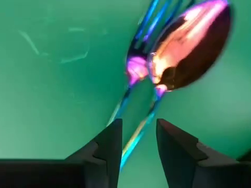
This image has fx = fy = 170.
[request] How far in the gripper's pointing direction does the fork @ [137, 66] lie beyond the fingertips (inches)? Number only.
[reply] 1
